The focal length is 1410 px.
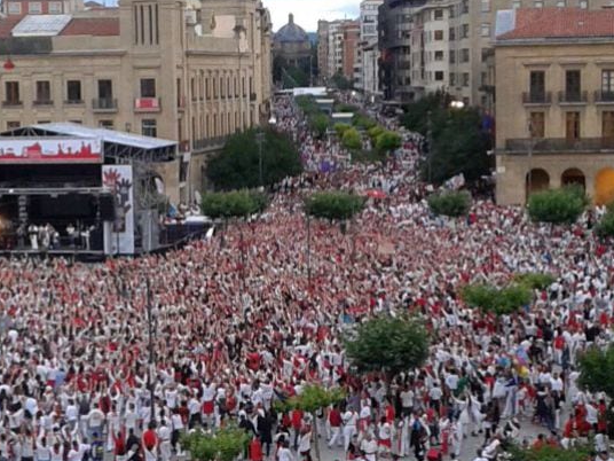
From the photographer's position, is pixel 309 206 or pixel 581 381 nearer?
pixel 581 381

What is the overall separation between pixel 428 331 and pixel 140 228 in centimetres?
2877

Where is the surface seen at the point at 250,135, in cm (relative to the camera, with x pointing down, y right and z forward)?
(-533, -320, 7930)

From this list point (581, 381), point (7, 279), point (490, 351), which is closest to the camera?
point (581, 381)

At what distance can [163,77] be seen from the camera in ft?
247

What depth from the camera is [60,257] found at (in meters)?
55.2

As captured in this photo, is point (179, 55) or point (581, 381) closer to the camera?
point (581, 381)

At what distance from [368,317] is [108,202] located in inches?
976

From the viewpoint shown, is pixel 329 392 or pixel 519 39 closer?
pixel 329 392

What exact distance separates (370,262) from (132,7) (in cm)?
3312

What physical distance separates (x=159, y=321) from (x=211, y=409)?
854 centimetres

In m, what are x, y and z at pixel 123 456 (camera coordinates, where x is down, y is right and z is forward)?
(4.12, -3.35, 25.61)

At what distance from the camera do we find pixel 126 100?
7560 cm

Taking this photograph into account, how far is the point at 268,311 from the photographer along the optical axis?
3800cm

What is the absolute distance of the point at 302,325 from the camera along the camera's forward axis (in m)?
35.5

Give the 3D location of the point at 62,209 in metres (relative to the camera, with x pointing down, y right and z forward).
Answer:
(-0.89, -10.30, 59.14)

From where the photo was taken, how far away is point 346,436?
27.1 meters

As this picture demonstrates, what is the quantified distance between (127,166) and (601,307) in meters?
25.4

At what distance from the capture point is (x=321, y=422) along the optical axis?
95.7ft

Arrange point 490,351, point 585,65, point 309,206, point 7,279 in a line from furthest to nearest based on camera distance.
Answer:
point 585,65 → point 309,206 → point 7,279 → point 490,351

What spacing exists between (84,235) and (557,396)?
32.4m

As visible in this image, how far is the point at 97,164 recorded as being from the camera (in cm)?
5857

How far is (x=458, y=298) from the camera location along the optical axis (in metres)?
38.6
